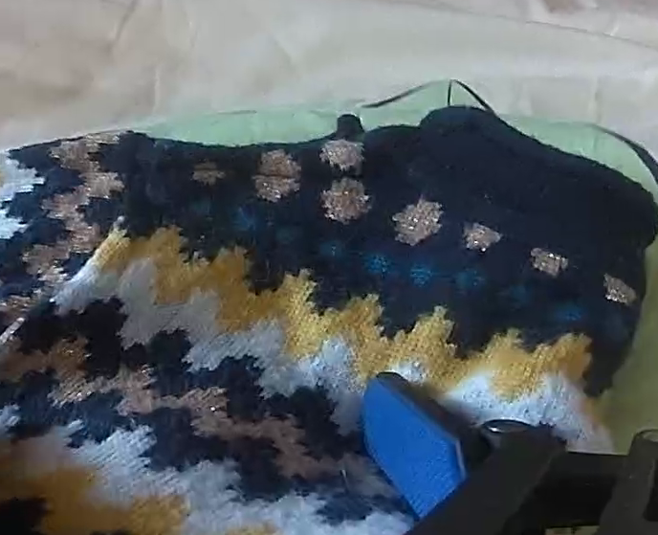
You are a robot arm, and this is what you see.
[request] Please tell me the depth of point (607,214) as seen from the camera. I need it in millimetres.
[reply] 157
[request] Work out whether point (391,442) or point (469,290) is the more distant one.
[reply] point (469,290)
[request] How far is point (619,152) from where the picture was taken (millimetres)?
[reply] 186
[request] How far from point (607,214) is point (391,442) (millimetres)?
[reply] 77
[request] Would you say point (404,331) or point (49,31) is farther from the camera?
[reply] point (49,31)
